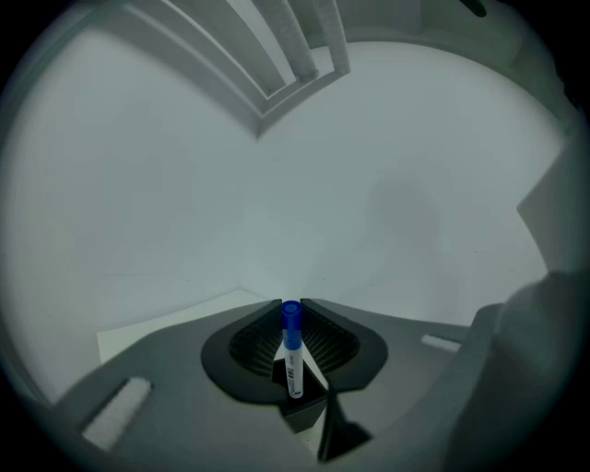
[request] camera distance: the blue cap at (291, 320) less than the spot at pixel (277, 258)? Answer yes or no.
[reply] Yes.
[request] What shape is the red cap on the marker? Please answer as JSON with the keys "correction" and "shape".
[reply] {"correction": "The cap is blue, not red.", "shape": "cylindrical"}
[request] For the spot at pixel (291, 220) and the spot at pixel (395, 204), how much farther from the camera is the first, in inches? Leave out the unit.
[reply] 6.0
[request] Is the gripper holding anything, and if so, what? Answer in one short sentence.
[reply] It is holding a marker with a blue cap and a white body.
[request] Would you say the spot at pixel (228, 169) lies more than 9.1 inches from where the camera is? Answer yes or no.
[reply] Yes.
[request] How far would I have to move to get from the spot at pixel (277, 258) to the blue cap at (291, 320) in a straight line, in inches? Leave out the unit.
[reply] 19.8
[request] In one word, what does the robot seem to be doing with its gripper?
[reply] Holding
